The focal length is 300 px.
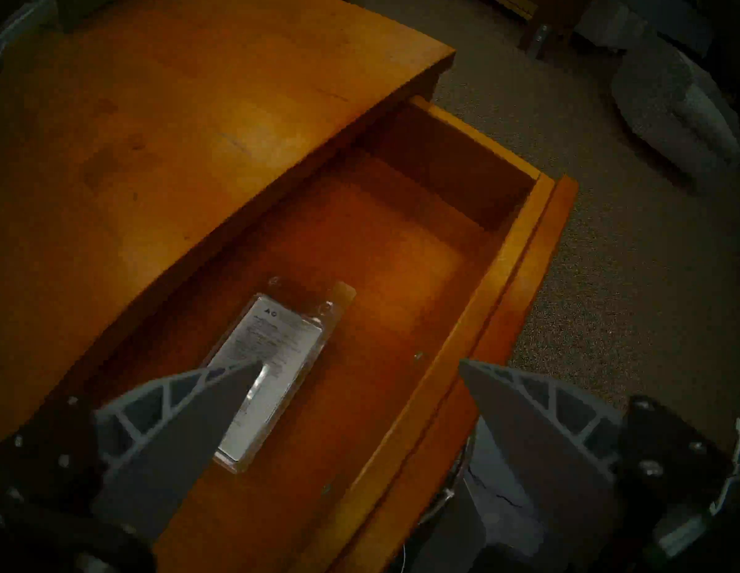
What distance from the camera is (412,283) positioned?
0.26 m

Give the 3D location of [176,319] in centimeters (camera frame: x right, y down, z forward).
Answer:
(-14.5, 2.5, 21.1)

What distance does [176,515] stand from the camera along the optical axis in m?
0.16

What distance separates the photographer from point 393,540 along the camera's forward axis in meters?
0.12

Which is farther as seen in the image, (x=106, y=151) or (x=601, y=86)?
(x=601, y=86)

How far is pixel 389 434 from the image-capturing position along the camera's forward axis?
137 mm

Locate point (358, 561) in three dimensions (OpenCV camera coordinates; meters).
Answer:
(-0.004, 0.120, 0.114)

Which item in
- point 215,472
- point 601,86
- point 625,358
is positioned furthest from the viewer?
point 601,86

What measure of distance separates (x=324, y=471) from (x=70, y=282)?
182 mm

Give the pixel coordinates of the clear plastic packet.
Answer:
(273, 366)

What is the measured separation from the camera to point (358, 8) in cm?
25.4

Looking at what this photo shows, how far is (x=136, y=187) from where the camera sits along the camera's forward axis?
137mm

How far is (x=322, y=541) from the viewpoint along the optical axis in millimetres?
115

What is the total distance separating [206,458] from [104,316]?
8.4cm

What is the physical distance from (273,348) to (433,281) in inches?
5.62

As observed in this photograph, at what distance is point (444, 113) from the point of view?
23.9cm

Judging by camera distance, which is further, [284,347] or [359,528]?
[284,347]

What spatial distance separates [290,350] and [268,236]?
0.346 feet
